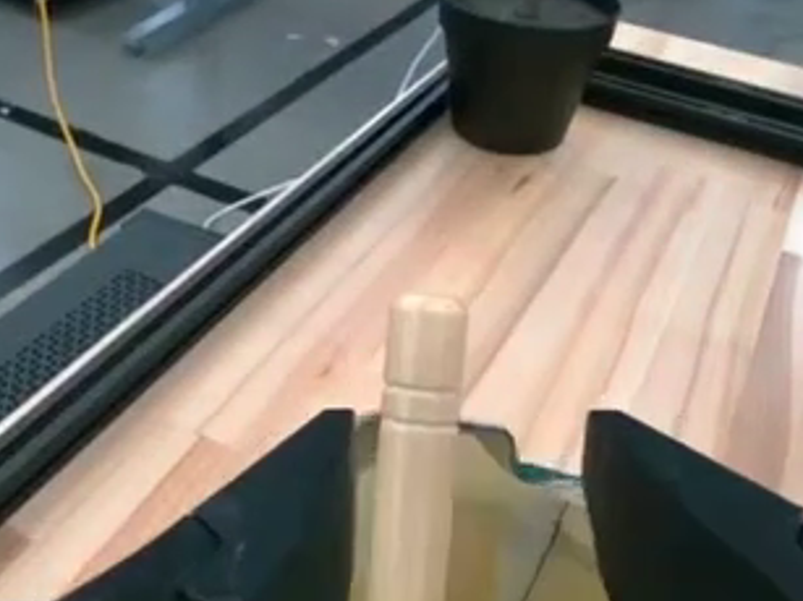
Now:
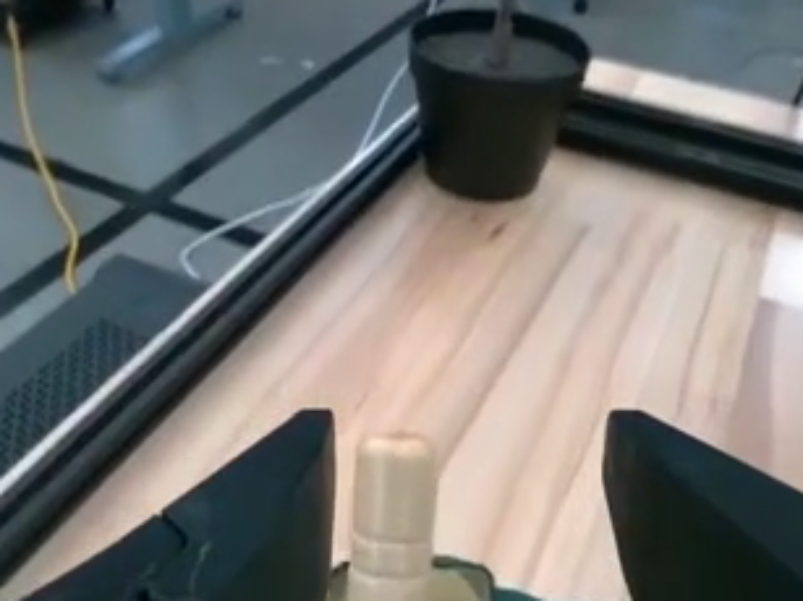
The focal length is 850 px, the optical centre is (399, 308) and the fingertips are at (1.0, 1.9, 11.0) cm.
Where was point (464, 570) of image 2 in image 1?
[488, 436]
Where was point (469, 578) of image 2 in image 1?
[492, 448]
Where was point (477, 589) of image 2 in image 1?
[500, 458]
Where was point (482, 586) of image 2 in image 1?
[505, 455]
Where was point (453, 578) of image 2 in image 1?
[477, 446]
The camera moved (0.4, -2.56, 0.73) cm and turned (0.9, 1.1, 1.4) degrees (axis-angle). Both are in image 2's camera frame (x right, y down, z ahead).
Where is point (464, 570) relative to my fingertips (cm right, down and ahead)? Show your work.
In image 1: (488, 436)
Lens distortion: small
Without the rotation = (488, 436) rotated by (-0.9, -1.1, -1.4) degrees = (475, 447)
Shift in y = 447 − 570 = -123 px
Pixels from centre = 447 − 308 = 139 px
Depth = (focal length × move down − pixels from centre × move ahead) / shift = (850 × (-2.56) − 139 × 0.73) / (-123) = (-2176 − 101.47) / (-123) = -2277.47 / (-123) = 18.5 cm
Right of the camera = (x − centre x) × depth / focal length = (464 − 399) × 18.5 / 850 = 1.4 cm
Down from the camera = (y − centre y) × depth / focal length = (570 − 308) × 18.5 / 850 = 5.7 cm
From the fingertips = (right, down, depth) − fingertips = (1.4, 5.7, 18.5) − (1.0, 1.9, 11.0) = (0.4, 3.8, 7.5) cm
Would the fingertips close on that exact spot? no
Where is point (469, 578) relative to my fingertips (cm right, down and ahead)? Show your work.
In image 1: (492, 448)
Lens distortion: small
Without the rotation = (492, 448) rotated by (-0.9, -1.1, -1.4) degrees = (479, 459)
Shift in y = 459 − 578 = -119 px
Pixels from centre = 459 − 308 = 151 px
Depth = (focal length × move down − pixels from centre × move ahead) / shift = (850 × (-2.56) − 151 × 0.73) / (-119) = (-2176 − 110.23) / (-119) = -2286.23 / (-119) = 19.2 cm
Right of the camera = (x − centre x) × depth / focal length = (469 − 399) × 19.2 / 850 = 1.6 cm
Down from the camera = (y − centre y) × depth / focal length = (578 − 308) × 19.2 / 850 = 6.1 cm
From the fingertips = (right, down, depth) − fingertips = (1.6, 6.1, 19.2) − (1.0, 1.9, 11.0) = (0.6, 4.2, 8.2) cm
Would the fingertips close on that exact spot? no
